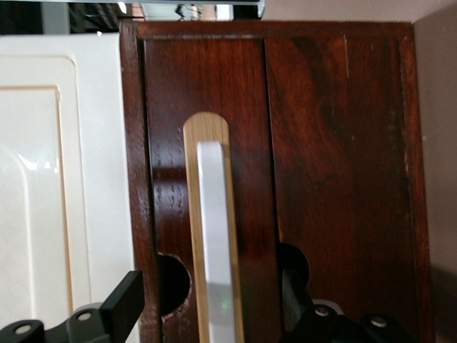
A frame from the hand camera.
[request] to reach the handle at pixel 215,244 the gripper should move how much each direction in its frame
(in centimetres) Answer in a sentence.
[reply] The arm brings its fingertips to the handle at pixel 215,244 by translating the gripper 0.4 cm to the right, 1.7 cm up and 0.9 cm back.
